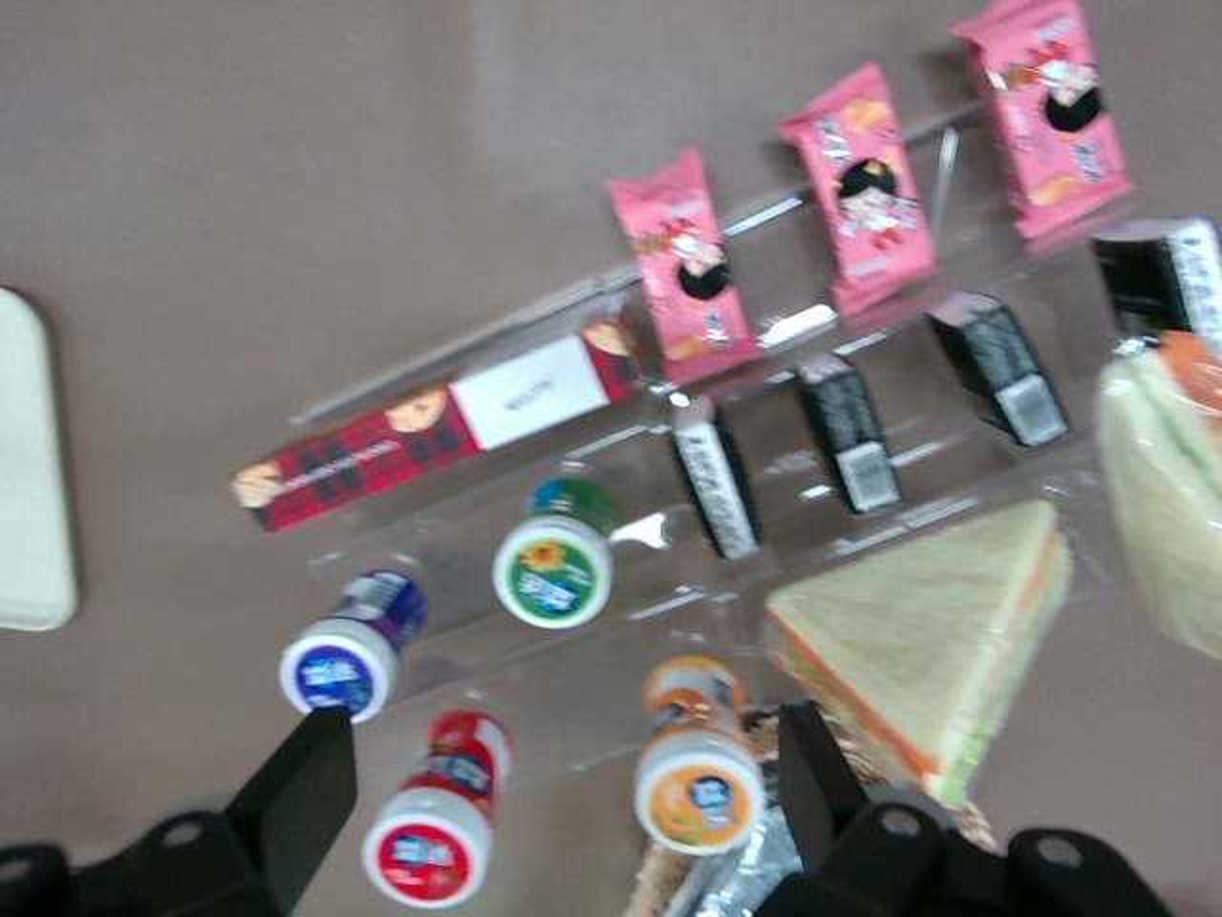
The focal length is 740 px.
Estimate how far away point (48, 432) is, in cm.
53.5
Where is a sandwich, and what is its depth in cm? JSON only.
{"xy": [913, 639], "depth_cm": 30.9}
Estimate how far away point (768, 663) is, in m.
0.400
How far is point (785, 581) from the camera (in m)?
0.361
